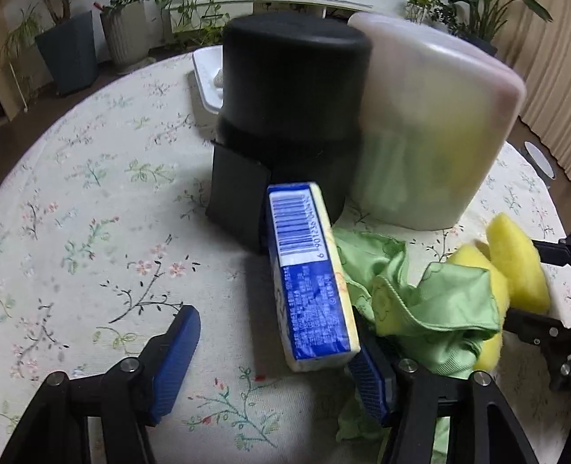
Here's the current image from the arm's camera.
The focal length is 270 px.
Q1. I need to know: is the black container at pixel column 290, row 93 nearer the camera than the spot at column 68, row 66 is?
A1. yes

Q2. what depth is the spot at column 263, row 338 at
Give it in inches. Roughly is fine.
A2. approximately 5 in

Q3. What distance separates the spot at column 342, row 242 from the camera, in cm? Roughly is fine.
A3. approximately 15 cm

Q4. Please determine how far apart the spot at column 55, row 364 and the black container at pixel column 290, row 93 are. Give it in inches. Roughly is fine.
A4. approximately 7 in

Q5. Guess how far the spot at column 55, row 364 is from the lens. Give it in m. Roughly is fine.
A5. approximately 0.10 m

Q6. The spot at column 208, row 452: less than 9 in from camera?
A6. yes

